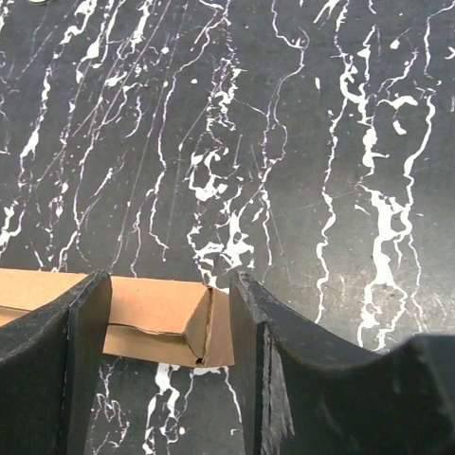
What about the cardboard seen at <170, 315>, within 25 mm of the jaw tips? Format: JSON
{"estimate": true}
